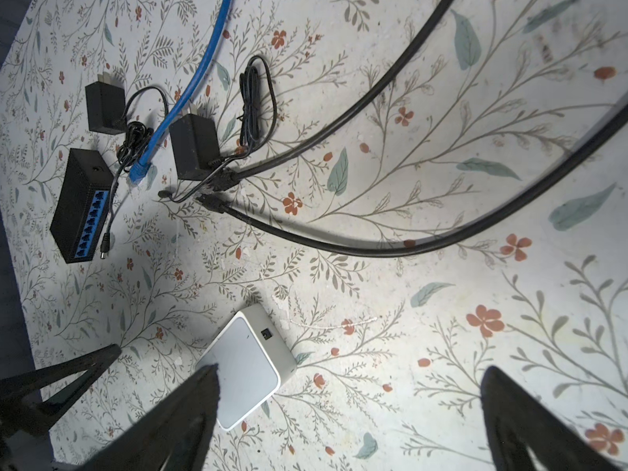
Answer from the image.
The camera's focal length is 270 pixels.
In the tool frame, what's the up-or-down component of the offset to the plug at pixel (104, 95) from the tool axis? I need it in centimeters. A rough figure will do. Answer: up 8 cm
how far away is the plug at pixel (104, 95) from the camera in this shot
I need it in centimeters. A rough figure will do. Answer: about 31 cm
How far must I translate sideways so my jaws align with the plug at pixel (104, 95)? I need it in centimeters. A rough figure will do. Answer: left 28 cm
